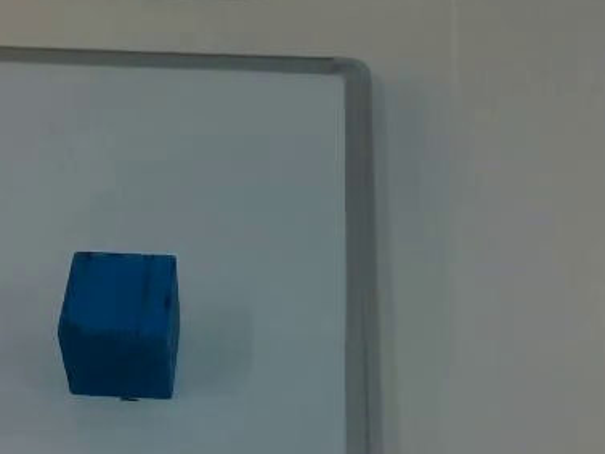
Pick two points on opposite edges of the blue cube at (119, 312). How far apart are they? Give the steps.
True size: about 6.9 cm
Edge pixels: (115, 396), (122, 254)
Size in the image = sqrt((122 - 115)^2 + (396 - 254)^2) = 142 px
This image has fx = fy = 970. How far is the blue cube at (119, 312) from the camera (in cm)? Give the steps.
Distance = focal length * true size / size in the image = 970 * 6.9 / 142 = 47.1 cm
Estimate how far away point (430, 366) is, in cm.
49.1
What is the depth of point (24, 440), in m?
0.461
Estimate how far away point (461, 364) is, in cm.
49.2
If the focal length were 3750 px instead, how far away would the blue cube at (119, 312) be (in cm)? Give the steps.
Distance = focal length * true size / size in the image = 3750 * 6.9 / 142 = 182.2 cm
